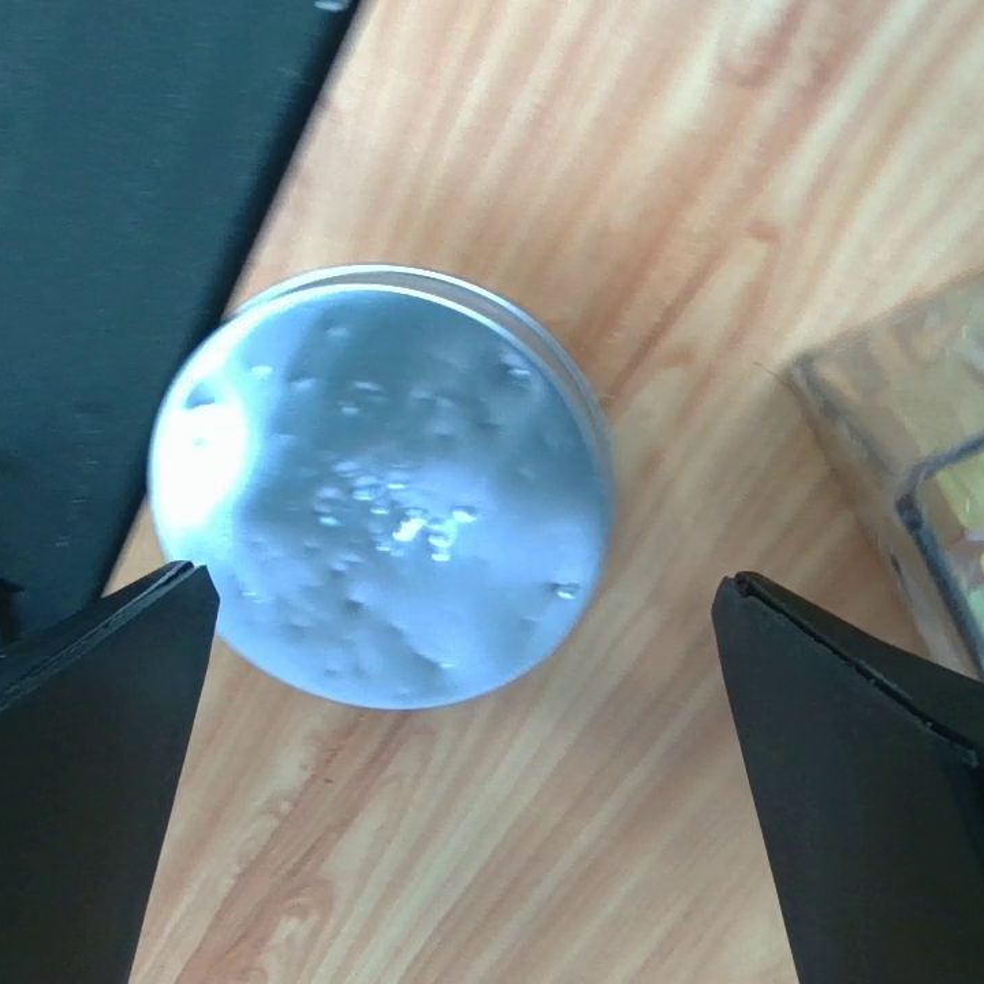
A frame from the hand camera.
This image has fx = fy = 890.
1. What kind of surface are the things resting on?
A light wood-grain surface
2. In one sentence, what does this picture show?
The picture shows a shiny, round silver object on a wood-grain surface, seen from above with a dark gripper's two fingers in view.
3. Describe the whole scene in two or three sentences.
A round, silvery object with a shiny, dented-looking top sits on a surface with a light wood grain, between two dark gripper fingers. A clear container with some yellow and pale green inside is partly visible at the right edge. A large dark area fills the upper left corner.
4. Let's figure out how wide the round silver lid at pixel <383, 481> is. In centimeters, please.
8.5
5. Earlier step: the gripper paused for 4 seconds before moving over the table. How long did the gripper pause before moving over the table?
The gripper paused for 4 seconds.
